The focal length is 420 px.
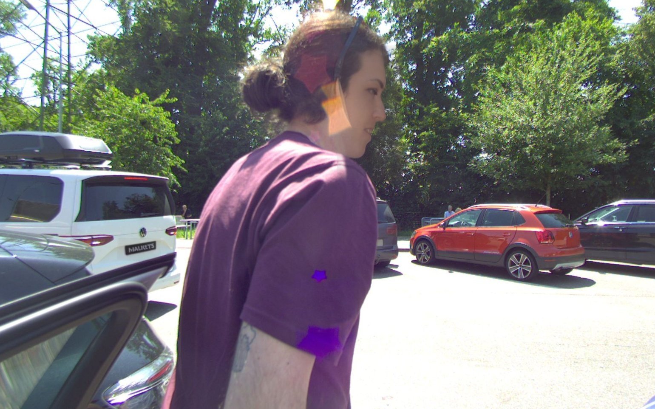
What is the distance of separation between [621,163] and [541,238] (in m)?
15.2

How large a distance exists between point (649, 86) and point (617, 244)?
15924 mm

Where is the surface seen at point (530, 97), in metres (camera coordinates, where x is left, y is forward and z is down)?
(-9.41, 18.14, -4.47)

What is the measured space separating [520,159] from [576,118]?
7.96 feet

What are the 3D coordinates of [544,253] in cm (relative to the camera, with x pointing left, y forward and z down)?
(-435, 787, 88)

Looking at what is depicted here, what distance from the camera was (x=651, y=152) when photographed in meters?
19.4

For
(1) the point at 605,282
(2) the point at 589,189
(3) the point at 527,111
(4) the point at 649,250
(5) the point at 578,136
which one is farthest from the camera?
(2) the point at 589,189

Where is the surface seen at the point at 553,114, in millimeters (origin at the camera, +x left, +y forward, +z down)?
(-8900, 15473, -3208)

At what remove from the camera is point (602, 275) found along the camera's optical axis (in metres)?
8.72

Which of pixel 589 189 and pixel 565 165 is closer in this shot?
pixel 565 165

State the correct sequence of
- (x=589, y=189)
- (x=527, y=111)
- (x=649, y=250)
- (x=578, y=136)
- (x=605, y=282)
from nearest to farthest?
1. (x=605, y=282)
2. (x=649, y=250)
3. (x=578, y=136)
4. (x=527, y=111)
5. (x=589, y=189)

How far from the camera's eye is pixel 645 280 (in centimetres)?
815

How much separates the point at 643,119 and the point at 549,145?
794 cm

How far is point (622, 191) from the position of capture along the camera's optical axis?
2033 cm

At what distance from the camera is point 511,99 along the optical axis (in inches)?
805

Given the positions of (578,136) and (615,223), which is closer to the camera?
(615,223)

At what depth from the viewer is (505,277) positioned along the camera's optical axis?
8.41 m

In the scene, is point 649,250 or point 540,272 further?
point 649,250

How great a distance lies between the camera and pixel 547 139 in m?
16.3

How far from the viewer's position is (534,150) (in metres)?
16.2

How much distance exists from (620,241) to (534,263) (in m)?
2.98

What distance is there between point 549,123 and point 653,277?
28.5 feet

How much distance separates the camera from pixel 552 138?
1705 centimetres
